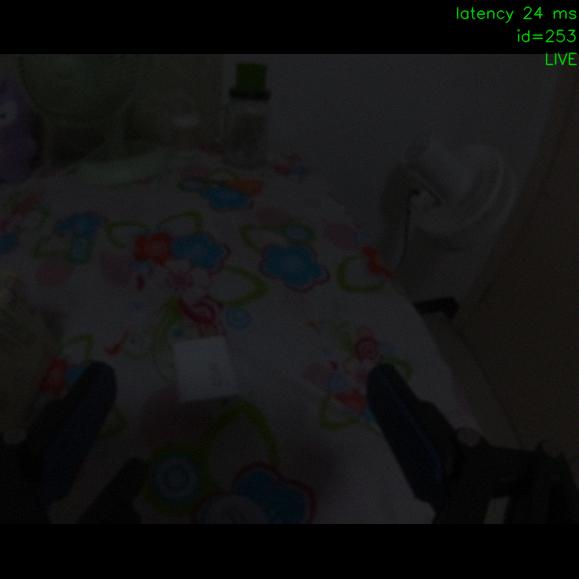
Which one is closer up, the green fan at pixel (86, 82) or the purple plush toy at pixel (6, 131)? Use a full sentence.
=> In the depth comparison of the green fan at pixel (86, 82) and the purple plush toy at pixel (6, 131), the closer one is the green fan.
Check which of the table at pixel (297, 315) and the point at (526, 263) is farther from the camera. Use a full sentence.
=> Of the table at pixel (297, 315) and the point at (526, 263), the one sitting further away is the point at (526, 263).
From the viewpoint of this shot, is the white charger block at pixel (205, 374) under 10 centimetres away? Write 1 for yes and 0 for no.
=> 0
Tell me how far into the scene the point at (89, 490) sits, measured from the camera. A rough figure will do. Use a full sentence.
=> By my estimate, the point at (89, 490) is 17 centimetres from the camera.
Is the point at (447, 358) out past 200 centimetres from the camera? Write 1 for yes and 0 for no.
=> 0
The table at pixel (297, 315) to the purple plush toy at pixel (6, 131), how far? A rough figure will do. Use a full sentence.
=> From the table at pixel (297, 315) to the purple plush toy at pixel (6, 131) it is 59 centimetres.
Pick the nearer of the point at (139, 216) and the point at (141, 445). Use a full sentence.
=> From the camera's viewpoint, the closer of the point at (139, 216) and the point at (141, 445) is the point at (141, 445).
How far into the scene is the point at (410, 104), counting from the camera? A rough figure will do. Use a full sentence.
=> The camera is separated from the point at (410, 104) by 69 centimetres.
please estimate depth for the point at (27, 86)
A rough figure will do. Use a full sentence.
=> The point at (27, 86) has a depth from the camera of 30 centimetres.
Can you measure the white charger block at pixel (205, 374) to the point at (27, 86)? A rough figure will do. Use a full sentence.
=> The distance from the white charger block at pixel (205, 374) to the point at (27, 86) is 48 centimetres.
